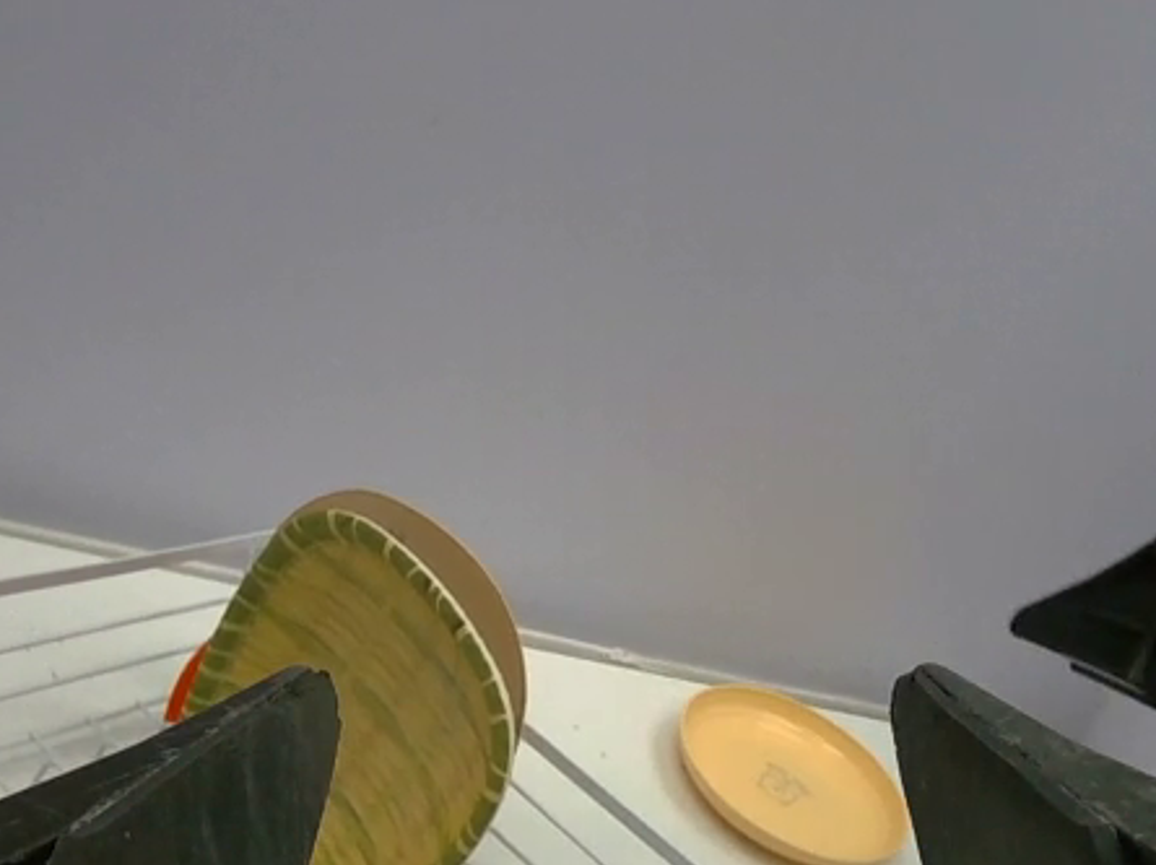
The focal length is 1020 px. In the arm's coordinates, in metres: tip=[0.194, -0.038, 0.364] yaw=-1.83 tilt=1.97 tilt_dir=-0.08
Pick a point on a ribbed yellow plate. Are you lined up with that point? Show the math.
Ribbed yellow plate: at (375, 715)
Going straight down, the gripper lands: below the image
Gap right in the image ≈ -0.039 m
Gap up in the image ≈ 0.257 m
Image right, in the arm's axes = (cos(yaw), sin(yaw)) = (cos(-1.83), sin(-1.83)) = (-0.256, -0.967)
Image up, in the arm's axes = (-sin(yaw), cos(yaw)) = (0.967, -0.256)
Move = gap right × image right + gap up × image up = -0.039 × (-0.256, -0.967) + 0.257 × (0.967, -0.256) = (0.259, -0.028) m
Target = tip + move = (0.194, -0.038) + (0.259, -0.028) = (0.453, -0.066) m
Length of the move = √(0.259² + (-0.028)²) = 0.261 m
Lined up (within 0.02 m)? 0.261 ≥ 0.02, so no
